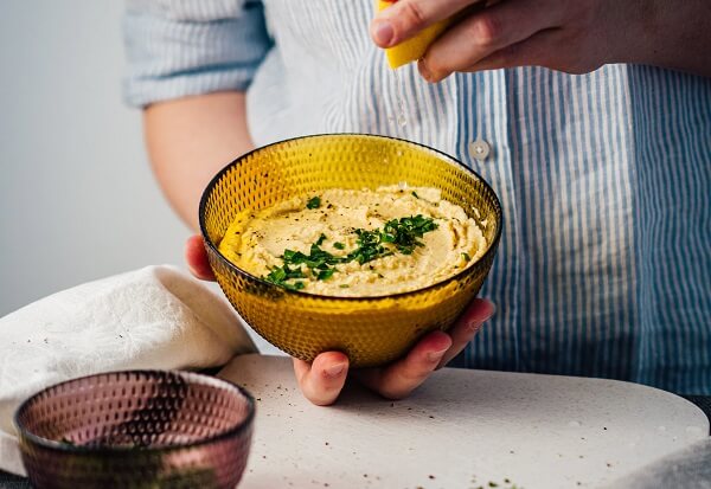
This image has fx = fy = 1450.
Operator: Tell me the distance from the camera to the hummus dip near [357, 240].
[A] 47.4 centimetres [B] 74.9 centimetres [C] 30.0 centimetres [D] 19.0 centimetres
Robot: B
Operator: What's the spatial distance between the hummus dip near [357, 240] and the point at [358, 225]?
Robot: 2.4 centimetres
Operator: Please tell me the depth of the point at [501, 407] as seen from the camera.
[A] 32.1 centimetres [B] 116.3 centimetres [C] 75.7 centimetres [D] 49.3 centimetres
Robot: C
Operator: Does the point at [295, 71] lie farther from the camera than the point at [358, 225]?
[A] No [B] Yes
Robot: B
